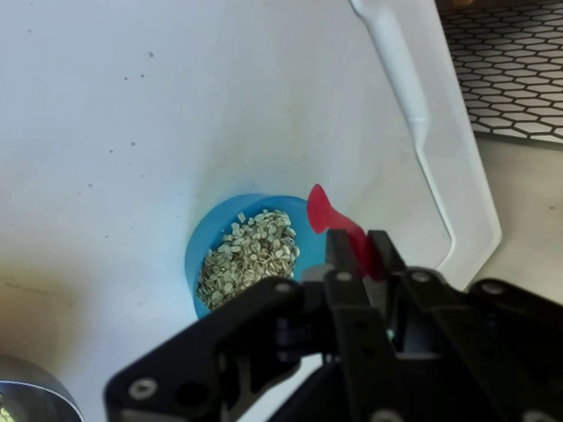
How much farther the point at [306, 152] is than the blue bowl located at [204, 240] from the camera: 2.0 inches.
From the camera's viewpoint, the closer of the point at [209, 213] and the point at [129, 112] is the point at [129, 112].
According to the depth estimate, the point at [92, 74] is 9.9 inches from the camera.
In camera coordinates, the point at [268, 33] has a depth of 12.1 inches.
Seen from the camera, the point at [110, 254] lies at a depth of 11.4 inches.
